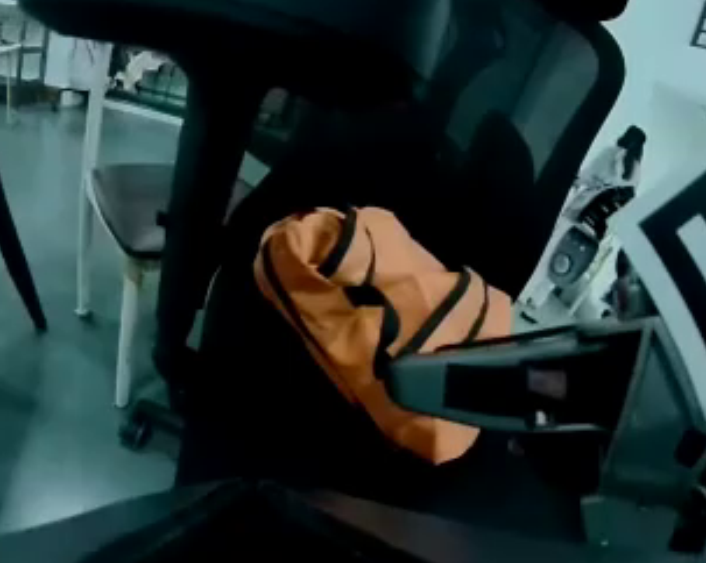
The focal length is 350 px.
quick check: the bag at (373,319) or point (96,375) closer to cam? the bag at (373,319)
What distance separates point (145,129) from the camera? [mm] 2193 mm
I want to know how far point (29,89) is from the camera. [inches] 69.2 in
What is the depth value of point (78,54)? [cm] 175.4 cm
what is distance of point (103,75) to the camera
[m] 0.473 m
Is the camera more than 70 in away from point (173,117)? yep
